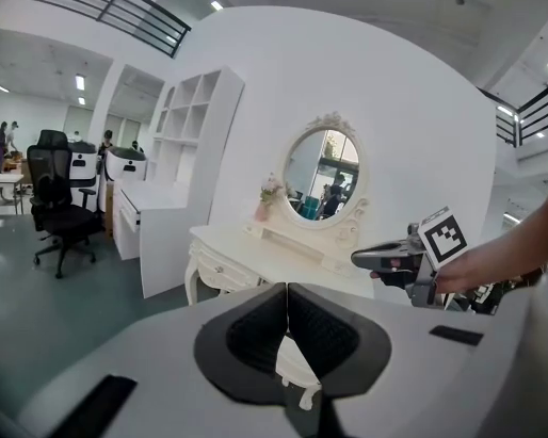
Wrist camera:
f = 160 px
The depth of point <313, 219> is ninety-seven centimetres.
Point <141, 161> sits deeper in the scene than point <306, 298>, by one hundred seventy centimetres.
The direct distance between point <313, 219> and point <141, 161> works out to two hundred thirty-four centimetres.
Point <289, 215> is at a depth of one hundred two centimetres.
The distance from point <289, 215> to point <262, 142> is fifty-nine centimetres.
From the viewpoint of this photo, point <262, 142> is one hundred eleven centimetres away.
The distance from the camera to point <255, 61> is one hundred nine centimetres.
